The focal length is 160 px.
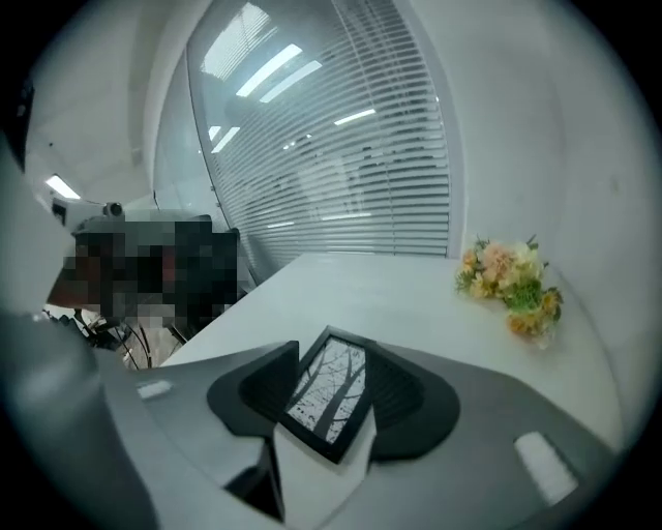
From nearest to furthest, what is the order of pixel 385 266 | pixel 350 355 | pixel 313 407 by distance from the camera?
1. pixel 313 407
2. pixel 350 355
3. pixel 385 266

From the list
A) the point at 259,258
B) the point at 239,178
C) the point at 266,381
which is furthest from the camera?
the point at 259,258

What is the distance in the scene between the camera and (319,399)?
0.168m

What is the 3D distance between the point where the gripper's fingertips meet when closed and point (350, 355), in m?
0.145

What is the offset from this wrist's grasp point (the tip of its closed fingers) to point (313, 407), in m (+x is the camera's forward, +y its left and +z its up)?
(0.052, 0.014, -0.131)

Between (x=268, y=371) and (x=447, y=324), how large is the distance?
0.263 meters

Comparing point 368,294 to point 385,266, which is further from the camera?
point 385,266

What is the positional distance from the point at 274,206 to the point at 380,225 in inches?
17.66

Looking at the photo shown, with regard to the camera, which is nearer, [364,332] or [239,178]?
[364,332]

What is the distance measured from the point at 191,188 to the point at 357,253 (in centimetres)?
137.8

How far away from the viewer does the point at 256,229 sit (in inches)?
30.63

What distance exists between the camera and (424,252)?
413 mm

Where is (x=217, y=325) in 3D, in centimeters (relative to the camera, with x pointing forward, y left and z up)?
(33.1, 28.5, -15.6)

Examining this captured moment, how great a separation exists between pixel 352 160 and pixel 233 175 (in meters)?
0.643

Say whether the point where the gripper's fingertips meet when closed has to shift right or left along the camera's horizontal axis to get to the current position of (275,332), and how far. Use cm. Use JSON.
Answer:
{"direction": "left", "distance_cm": 10.2}

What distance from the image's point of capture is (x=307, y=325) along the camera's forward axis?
288 mm

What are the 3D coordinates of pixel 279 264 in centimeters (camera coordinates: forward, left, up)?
(82.1, 27.4, -0.4)

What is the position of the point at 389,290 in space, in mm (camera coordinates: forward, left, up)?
(321, -126, -57)

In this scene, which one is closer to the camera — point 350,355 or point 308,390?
point 308,390

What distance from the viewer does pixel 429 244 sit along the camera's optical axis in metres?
0.396

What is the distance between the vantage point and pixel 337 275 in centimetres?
42.1

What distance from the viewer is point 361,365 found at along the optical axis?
7.83 inches

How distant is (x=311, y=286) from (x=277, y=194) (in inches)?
16.56

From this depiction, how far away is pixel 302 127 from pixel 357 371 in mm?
633

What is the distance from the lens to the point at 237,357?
0.219 feet

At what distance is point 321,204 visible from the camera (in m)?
0.515

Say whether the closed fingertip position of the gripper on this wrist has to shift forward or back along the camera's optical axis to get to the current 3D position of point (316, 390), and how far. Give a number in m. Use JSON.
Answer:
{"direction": "forward", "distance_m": 0.072}
